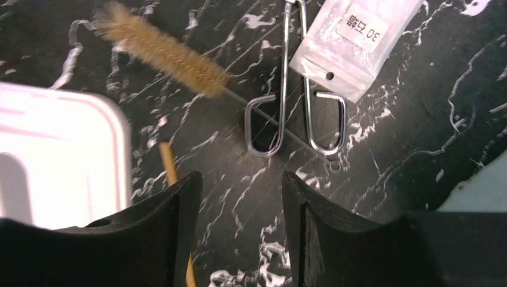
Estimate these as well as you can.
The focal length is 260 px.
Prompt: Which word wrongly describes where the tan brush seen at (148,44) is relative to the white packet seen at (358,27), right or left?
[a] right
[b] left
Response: a

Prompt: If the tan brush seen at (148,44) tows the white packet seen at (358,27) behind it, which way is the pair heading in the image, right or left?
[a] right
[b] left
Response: b

